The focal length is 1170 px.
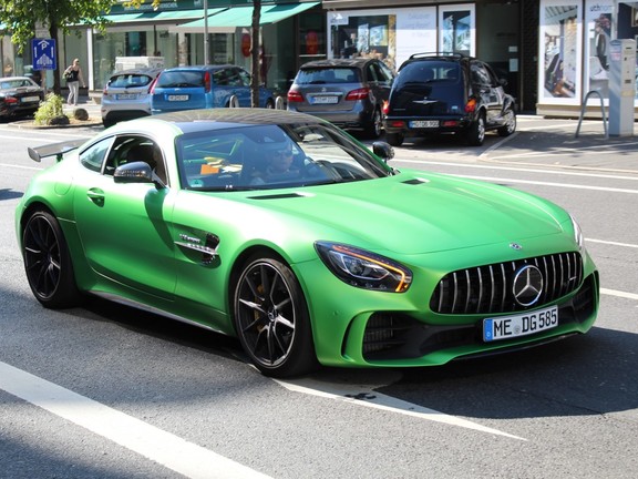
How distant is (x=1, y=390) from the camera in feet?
20.1

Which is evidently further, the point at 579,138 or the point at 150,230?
the point at 579,138

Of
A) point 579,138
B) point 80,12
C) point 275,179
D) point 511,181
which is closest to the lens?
point 275,179

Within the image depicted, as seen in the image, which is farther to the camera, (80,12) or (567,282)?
(80,12)

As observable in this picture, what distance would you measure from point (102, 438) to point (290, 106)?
20.5 metres

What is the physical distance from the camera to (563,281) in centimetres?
619

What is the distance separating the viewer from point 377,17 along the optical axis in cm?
3392

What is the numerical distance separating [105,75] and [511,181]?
33043 millimetres

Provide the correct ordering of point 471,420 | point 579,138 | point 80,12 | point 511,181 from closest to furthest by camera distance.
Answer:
point 471,420 → point 511,181 → point 579,138 → point 80,12

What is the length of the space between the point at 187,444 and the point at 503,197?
2701mm

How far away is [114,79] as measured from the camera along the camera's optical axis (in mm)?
30515

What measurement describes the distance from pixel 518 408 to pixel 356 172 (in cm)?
229

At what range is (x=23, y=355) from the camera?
6872mm

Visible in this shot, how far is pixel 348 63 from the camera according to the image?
983 inches

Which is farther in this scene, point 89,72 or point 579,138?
point 89,72

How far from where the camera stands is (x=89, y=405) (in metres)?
5.81

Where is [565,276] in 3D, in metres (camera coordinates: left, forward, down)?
(-1.31, 6.20, 0.20)

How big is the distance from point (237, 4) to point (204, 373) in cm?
3530

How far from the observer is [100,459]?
4.99 m

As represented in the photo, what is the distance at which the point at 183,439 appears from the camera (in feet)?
17.1

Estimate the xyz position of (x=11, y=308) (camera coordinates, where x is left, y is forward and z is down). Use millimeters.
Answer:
(2152, 8220, 485)

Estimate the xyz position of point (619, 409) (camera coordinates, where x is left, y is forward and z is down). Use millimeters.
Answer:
(-1407, 5461, 795)

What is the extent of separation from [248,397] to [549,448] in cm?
162
